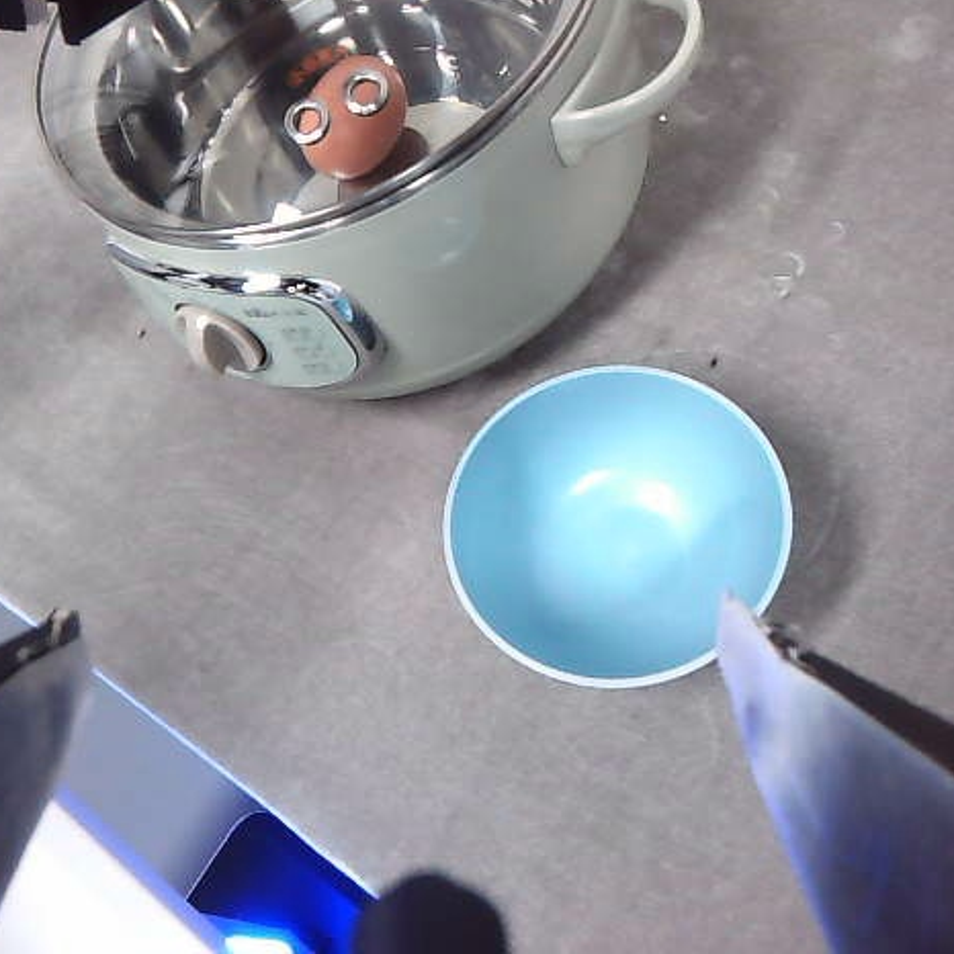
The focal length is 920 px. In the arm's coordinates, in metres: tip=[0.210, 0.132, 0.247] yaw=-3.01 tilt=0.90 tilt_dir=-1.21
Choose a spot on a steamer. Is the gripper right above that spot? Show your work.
Steamer: at (418, 258)
Going straight down, the gripper lands at: (584, 839)
Gap right in the picture ≈ -0.033 m
Gap up in the picture ≈ 0.182 m
Picture right, in the arm's axes = (cos(yaw), sin(yaw)) = (cos(-3.01), sin(-3.01)) = (-0.991, -0.131)
Picture up, in the arm's axes = (-sin(yaw), cos(yaw)) = (0.131, -0.991)
Move = gap right × picture right + gap up × picture up = -0.033 × (-0.991, -0.131) + 0.182 × (0.131, -0.991) = (0.057, -0.176) m
Goal = tip + move = (0.210, 0.132) + (0.057, -0.176) = (0.267, -0.044) m
Length of the move = √(0.057² + (-0.176)²) = 0.185 m
Lined up (within 0.02 m)? 0.185 ≥ 0.02, so no
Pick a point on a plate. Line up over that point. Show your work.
Plate: at (619, 525)
Going straight down, the gripper lands at: (584, 839)
Gap right in the picture ≈ 0.024 m
Gap up in the picture ≈ 0.116 m
Picture right, in the arm's axes = (cos(yaw), sin(yaw)) = (cos(-3.01), sin(-3.01)) = (-0.991, -0.131)
Picture up, in the arm's axes = (-sin(yaw), cos(yaw)) = (0.131, -0.991)
Move = gap right × picture right + gap up × picture up = 0.024 × (-0.991, -0.131) + 0.116 × (0.131, -0.991) = (-0.009, -0.118) m
Goal = tip + move = (0.210, 0.132) + (-0.009, -0.118) = (0.201, 0.014) m
Length of the move = √((-0.009)² + (-0.118)²) = 0.118 m
Lined up before moving (within 0.02 m)? 0.118 ≥ 0.02, so no
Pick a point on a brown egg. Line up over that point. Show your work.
Brown egg: at (357, 119)
Going straight down, the gripper lands at: (584, 839)
Gap right in the picture ≈ -0.066 m
Gap up in the picture ≈ 0.280 m
Picture right, in the arm's axes = (cos(yaw), sin(yaw)) = (cos(-3.01), sin(-3.01)) = (-0.991, -0.131)
Picture up, in the arm's axes = (-sin(yaw), cos(yaw)) = (0.131, -0.991)
Move = gap right × picture right + gap up × picture up = -0.066 × (-0.991, -0.131) + 0.280 × (0.131, -0.991) = (0.102, -0.269) m
Goal = tip + move = (0.210, 0.132) + (0.102, -0.269) = (0.312, -0.137) m
Length of the move = √(0.102² + (-0.269)²) = 0.288 m
Lined up before moving (within 0.02 m)? 0.288 ≥ 0.02, so no
